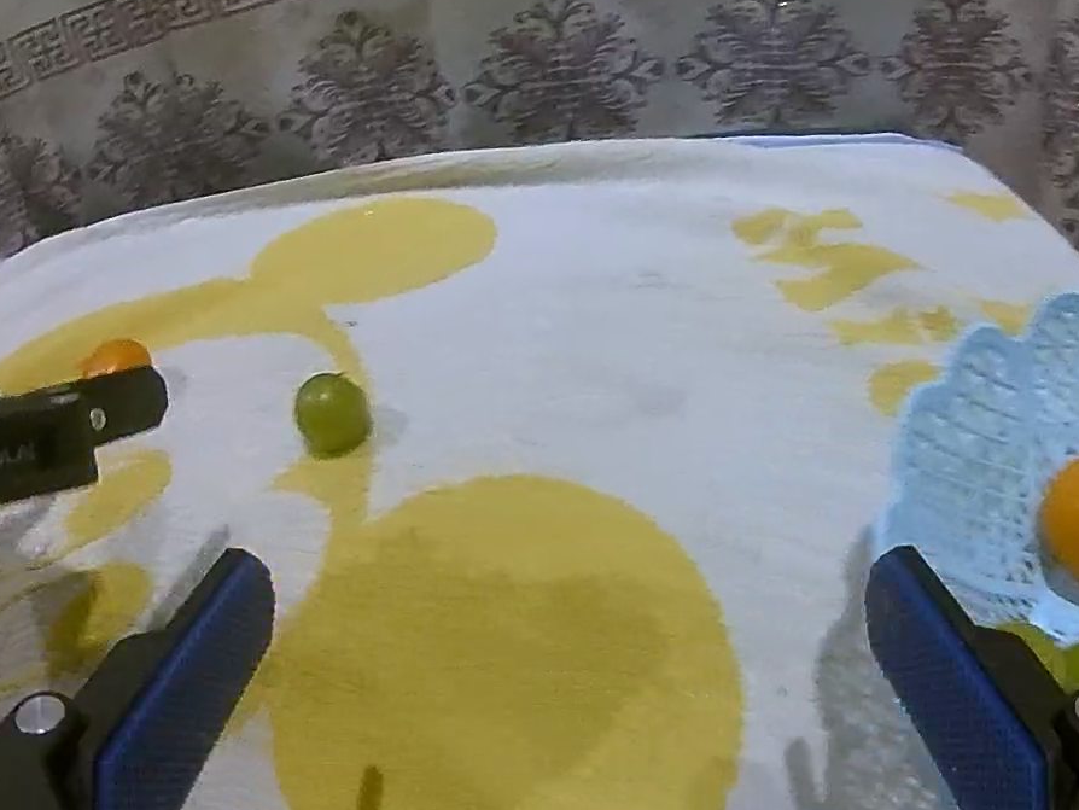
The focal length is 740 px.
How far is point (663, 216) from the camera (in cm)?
38.8
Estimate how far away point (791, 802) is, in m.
0.146
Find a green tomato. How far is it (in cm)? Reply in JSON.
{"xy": [332, 411], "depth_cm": 27.2}
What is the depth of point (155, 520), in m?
0.255
